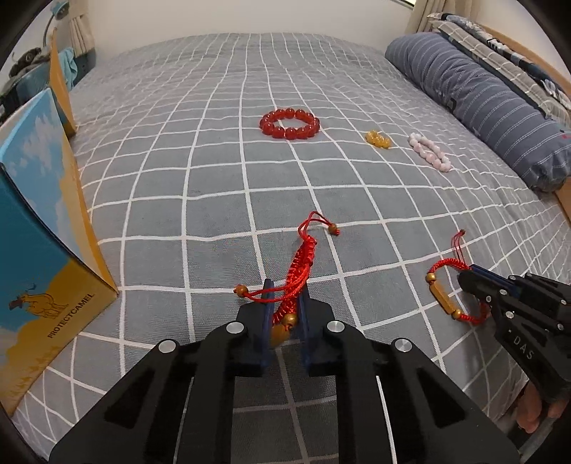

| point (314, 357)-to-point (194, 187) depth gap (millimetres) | 96 |
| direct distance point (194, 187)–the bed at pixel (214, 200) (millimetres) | 24 |
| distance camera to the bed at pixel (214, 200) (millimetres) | 158 |
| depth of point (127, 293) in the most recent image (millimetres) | 112 |
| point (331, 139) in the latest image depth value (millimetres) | 228 |
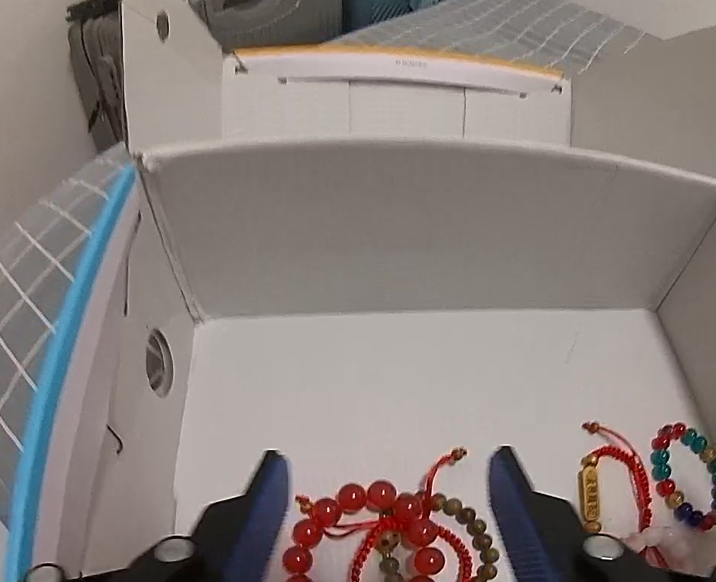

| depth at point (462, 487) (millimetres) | 212 |
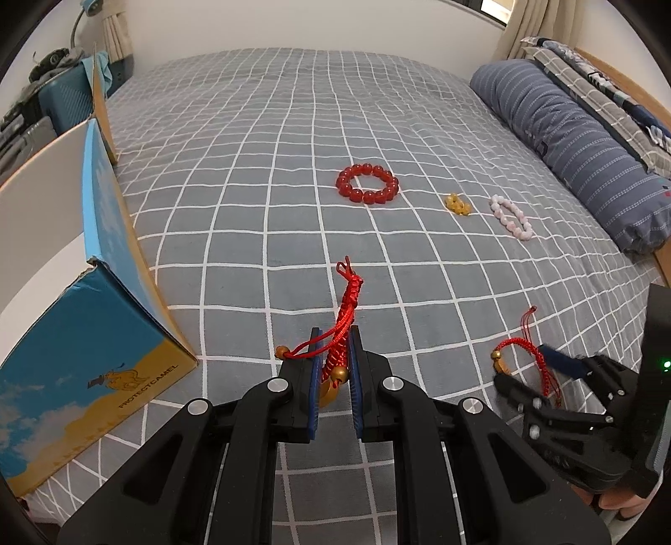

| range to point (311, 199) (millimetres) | 250 |
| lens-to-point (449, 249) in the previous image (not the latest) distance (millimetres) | 249 |
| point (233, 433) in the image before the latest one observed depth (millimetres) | 230 |
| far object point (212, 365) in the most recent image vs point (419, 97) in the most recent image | point (419, 97) in the most recent image |
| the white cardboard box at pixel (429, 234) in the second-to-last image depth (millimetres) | 241 |
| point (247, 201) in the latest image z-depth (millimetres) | 238 |
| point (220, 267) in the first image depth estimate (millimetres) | 132 |
